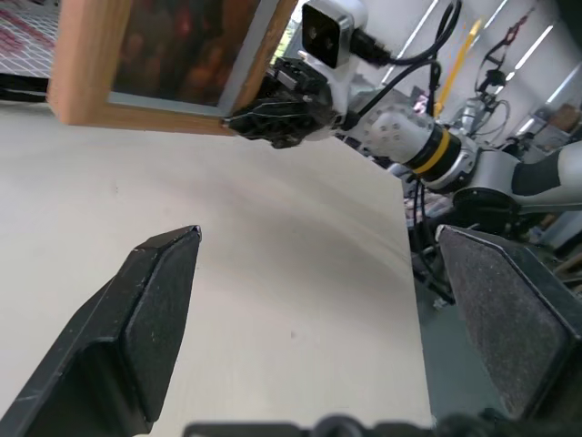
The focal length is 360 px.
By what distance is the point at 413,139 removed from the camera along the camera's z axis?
0.374 metres

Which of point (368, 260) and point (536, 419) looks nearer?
point (536, 419)

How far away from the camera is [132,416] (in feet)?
0.226

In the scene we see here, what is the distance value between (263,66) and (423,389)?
27.4 centimetres

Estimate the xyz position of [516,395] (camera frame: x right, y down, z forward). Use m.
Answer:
(0.045, 0.035, 0.070)

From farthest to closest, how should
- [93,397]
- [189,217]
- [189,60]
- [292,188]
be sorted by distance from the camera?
[292,188] → [189,217] → [189,60] → [93,397]

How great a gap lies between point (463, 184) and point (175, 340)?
38.7 cm

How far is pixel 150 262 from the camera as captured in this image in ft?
0.244

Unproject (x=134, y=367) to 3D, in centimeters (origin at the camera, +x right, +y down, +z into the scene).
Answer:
(-2.9, 2.7, 6.5)

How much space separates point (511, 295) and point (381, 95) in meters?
0.306

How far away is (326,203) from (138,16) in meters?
0.327

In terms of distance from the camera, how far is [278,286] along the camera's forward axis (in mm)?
294

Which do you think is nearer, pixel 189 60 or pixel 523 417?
pixel 523 417

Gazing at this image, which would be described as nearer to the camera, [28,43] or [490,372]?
[490,372]

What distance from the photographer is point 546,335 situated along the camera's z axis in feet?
0.205

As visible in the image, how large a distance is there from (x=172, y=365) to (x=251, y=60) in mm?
217

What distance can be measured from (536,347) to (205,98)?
23.4cm

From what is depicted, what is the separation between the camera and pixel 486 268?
0.269 ft

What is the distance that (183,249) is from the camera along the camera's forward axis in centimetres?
9.1

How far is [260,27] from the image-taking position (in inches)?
9.27

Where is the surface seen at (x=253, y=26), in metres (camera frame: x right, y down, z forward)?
(-0.025, -0.126, 0.233)

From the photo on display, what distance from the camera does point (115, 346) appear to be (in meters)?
0.061

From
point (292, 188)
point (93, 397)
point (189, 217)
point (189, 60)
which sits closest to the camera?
point (93, 397)
